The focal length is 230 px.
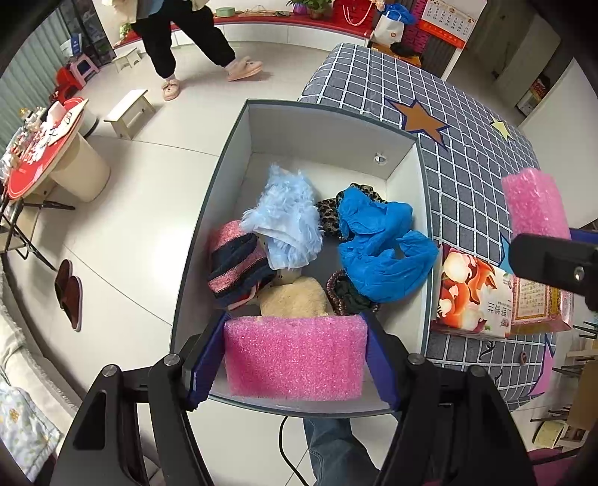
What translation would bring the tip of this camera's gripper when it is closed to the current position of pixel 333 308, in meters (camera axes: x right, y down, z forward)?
(0.037, 0.013, 0.070)

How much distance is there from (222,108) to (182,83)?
1.784ft

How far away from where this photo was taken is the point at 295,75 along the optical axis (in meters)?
1.136

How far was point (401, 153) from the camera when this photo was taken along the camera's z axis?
24.5cm

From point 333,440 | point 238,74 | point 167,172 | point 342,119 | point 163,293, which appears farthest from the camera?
point 238,74

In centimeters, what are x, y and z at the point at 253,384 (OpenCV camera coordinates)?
(-1.9, 6.4, 9.9)

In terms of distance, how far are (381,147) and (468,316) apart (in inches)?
8.89

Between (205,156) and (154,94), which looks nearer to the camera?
(205,156)

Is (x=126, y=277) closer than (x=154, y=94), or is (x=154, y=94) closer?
(x=126, y=277)

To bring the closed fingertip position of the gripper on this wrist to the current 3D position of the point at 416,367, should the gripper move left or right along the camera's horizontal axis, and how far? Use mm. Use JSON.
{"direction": "right", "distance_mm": 46}

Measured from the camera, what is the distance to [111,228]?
2.777ft

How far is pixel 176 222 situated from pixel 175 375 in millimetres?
934

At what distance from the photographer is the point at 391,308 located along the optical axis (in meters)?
0.232

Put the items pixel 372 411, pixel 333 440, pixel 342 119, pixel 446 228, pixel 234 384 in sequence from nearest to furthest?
pixel 234 384, pixel 372 411, pixel 342 119, pixel 446 228, pixel 333 440

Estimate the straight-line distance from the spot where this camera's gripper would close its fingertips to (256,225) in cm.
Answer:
8.0

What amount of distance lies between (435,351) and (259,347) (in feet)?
0.875

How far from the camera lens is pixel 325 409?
15.0 cm

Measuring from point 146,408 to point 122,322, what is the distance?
15.85 inches

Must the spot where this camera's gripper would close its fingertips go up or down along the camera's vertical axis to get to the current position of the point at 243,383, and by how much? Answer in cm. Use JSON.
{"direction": "down", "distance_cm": 2.9}

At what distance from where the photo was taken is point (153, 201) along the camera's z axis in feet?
2.918

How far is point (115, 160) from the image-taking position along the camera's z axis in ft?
3.136

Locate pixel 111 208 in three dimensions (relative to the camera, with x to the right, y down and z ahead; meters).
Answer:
(-0.915, -0.237, 0.875)

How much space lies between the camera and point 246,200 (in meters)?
0.280

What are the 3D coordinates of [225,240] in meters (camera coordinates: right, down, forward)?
(-0.057, -0.012, 0.186)

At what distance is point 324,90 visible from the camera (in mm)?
343

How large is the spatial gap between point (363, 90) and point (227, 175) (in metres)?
0.353
